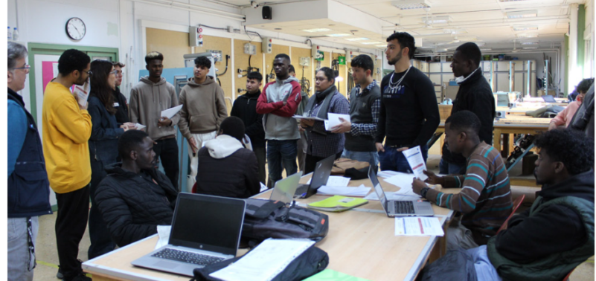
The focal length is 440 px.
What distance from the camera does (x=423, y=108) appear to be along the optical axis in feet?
10.6

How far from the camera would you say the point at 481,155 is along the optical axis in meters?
2.38

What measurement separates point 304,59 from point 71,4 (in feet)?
21.0

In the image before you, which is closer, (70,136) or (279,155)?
(70,136)

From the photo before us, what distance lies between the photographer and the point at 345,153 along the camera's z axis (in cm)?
402

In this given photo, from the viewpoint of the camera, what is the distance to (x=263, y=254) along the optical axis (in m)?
1.62

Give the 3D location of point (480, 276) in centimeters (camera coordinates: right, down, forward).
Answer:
(78, 58, 189)

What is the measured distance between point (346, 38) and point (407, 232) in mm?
9992

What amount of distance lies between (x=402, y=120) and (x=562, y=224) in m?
1.75

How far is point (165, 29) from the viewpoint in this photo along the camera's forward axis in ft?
21.7

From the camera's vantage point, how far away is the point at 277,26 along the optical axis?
866 cm

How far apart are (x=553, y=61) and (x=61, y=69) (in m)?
22.7

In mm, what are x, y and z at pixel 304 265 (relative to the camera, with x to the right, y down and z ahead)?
(23, 434, 1536)

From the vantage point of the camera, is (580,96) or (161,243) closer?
(161,243)

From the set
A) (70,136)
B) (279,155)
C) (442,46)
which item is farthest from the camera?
(442,46)

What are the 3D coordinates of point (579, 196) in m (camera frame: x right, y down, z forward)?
(1.06, 0.21, 1.66)

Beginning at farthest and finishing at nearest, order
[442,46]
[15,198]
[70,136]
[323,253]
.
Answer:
1. [442,46]
2. [70,136]
3. [15,198]
4. [323,253]

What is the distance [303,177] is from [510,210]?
4.92 feet

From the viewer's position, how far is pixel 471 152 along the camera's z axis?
249 centimetres

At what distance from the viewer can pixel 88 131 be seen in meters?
2.85

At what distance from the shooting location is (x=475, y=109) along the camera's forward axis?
10.1 ft

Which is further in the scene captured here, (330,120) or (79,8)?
(79,8)

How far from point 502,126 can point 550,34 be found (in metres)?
11.2
